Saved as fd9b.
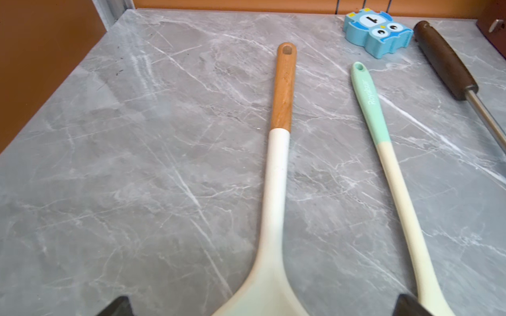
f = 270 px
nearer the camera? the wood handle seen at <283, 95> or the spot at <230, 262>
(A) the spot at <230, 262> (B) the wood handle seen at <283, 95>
(A) the spot at <230, 262>
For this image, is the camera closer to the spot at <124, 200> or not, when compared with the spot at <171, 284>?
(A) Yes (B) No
(B) No
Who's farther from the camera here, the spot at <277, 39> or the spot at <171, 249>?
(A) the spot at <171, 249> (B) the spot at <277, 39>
(B) the spot at <277, 39>
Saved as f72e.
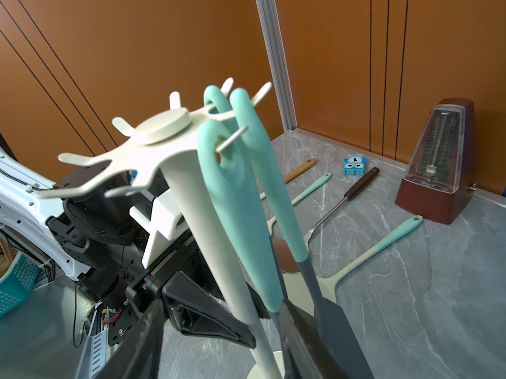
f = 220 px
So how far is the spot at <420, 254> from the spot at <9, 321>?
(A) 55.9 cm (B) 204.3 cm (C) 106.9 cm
(C) 106.9 cm
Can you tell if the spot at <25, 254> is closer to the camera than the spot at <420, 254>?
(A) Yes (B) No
(B) No
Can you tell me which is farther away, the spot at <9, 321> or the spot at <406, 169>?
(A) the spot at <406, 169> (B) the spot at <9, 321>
(B) the spot at <9, 321>
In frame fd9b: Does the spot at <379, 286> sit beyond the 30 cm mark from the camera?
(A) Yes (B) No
(B) No
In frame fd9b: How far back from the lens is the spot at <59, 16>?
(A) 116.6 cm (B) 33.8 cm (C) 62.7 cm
(B) 33.8 cm
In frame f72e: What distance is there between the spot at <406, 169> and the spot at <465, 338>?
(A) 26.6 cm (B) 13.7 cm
(A) 26.6 cm
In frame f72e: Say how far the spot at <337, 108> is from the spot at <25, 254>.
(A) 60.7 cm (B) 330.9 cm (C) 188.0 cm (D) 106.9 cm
(D) 106.9 cm
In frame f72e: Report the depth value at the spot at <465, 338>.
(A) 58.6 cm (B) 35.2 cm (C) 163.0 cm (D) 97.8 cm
(B) 35.2 cm
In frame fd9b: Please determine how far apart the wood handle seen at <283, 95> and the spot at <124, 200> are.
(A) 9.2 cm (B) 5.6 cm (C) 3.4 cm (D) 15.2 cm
(D) 15.2 cm
